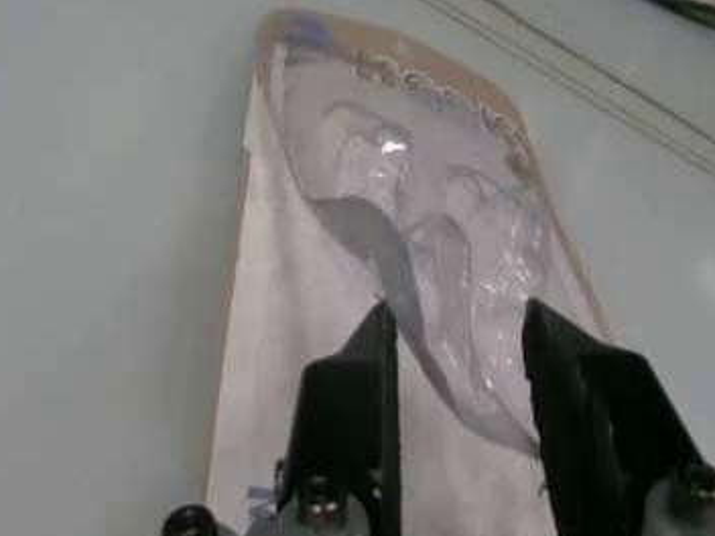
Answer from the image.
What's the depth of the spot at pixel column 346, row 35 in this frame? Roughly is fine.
roughly 0.24m

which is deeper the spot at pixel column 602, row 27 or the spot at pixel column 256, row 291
the spot at pixel column 602, row 27

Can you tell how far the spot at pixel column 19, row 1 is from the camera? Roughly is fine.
roughly 0.21m

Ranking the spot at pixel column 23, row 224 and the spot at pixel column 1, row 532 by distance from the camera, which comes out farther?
the spot at pixel column 23, row 224

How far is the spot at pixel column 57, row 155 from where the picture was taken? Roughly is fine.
roughly 0.18m

